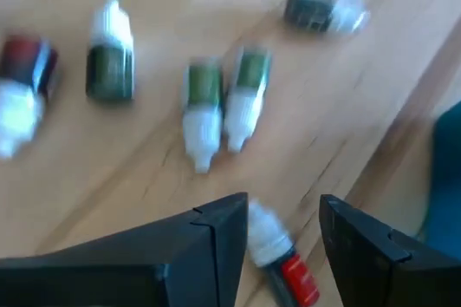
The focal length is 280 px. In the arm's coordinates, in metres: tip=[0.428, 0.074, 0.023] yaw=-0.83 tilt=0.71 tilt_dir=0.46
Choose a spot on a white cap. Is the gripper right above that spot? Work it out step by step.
White cap: at (267, 236)
Where the gripper would land: (271, 211)
Error right in the image ~ -0.004 m
Error up in the image ~ -0.011 m
Image right, in the arm's axes = (cos(yaw), sin(yaw)) = (cos(-0.83), sin(-0.83)) = (0.675, -0.738)
Image up, in the arm's axes = (-sin(yaw), cos(yaw)) = (0.738, 0.675)
Move = error right * image right + error up * image up = -0.004 * (0.675, -0.738) + (-0.011) * (0.738, 0.675) = (-0.011, -0.004) m
Target = tip + move = (0.428, 0.074) + (-0.011, -0.004) = (0.417, 0.070) m
Length of the move = sqrt((-0.011)**2 + (-0.004)**2) = 0.012 m
Lined up (within 0.02 m)? 0.012 < 0.02, so yes
